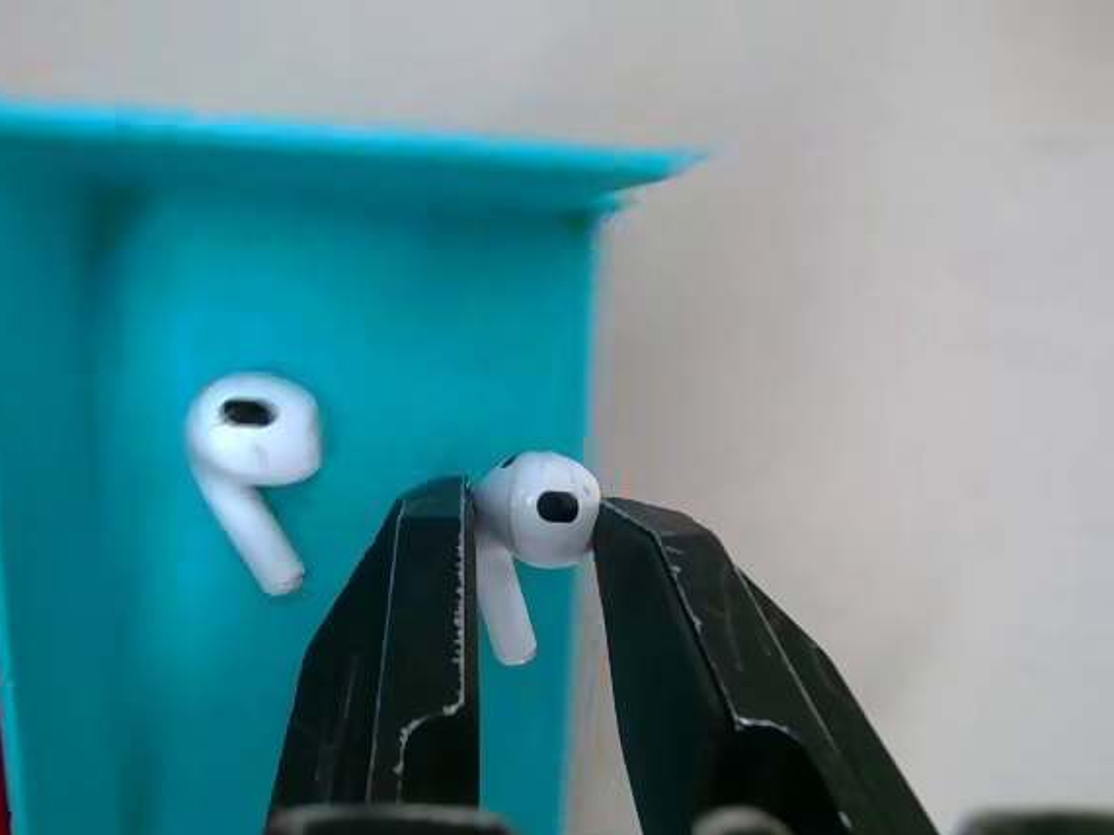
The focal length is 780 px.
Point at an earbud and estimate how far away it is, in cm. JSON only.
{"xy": [252, 428], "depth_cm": 10.2}
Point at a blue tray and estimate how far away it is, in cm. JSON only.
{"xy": [149, 254], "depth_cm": 10.4}
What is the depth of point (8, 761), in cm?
8.7
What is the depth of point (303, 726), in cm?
6.0
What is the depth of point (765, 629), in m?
0.069
